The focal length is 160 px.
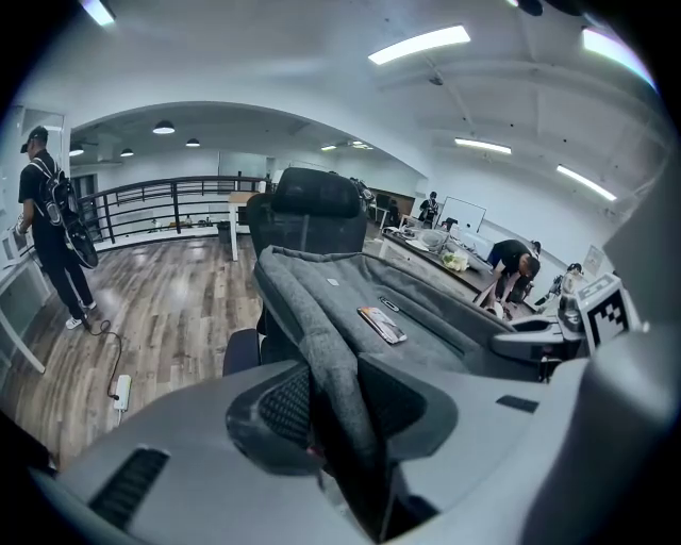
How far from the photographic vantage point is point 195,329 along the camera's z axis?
0.92 m

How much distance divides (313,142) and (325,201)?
5.43 metres

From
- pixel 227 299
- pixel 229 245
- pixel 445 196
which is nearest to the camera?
pixel 227 299

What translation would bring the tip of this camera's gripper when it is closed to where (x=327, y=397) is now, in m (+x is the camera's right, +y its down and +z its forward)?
(-0.016, 0.022, -0.026)

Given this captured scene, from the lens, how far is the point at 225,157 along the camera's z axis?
10.758ft

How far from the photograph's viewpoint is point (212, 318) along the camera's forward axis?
105.6cm

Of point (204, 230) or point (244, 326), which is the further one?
point (204, 230)

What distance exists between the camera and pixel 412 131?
3.18 m

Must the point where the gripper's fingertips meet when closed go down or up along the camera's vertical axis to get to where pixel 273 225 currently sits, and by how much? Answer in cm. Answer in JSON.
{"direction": "up", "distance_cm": 23.9}

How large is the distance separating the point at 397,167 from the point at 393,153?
1315mm

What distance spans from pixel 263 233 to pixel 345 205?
347mm

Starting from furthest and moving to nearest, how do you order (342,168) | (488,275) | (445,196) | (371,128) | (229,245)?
(342,168), (445,196), (371,128), (229,245), (488,275)

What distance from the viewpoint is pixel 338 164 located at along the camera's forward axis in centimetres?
516.0

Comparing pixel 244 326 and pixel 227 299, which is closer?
pixel 244 326

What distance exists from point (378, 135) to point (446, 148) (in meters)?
2.46

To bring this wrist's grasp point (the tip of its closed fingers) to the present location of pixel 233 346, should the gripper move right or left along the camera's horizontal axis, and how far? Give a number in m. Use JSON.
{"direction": "left", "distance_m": 0.280}

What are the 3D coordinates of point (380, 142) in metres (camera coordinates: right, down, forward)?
(0.904, -3.039, 3.018)

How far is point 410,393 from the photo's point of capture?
0.193ft

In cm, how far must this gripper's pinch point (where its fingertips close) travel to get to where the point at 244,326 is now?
129.5

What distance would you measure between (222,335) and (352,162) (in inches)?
237.01

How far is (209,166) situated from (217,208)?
248.5 cm

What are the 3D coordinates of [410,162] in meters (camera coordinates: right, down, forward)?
(1.867, -3.031, 3.625)

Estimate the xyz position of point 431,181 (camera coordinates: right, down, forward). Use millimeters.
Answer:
(2825, -2909, 4223)

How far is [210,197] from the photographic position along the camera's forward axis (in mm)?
2303

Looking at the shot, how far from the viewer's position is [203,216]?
2.20m

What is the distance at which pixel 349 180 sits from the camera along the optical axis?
0.62 meters

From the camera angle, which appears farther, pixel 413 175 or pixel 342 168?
pixel 342 168
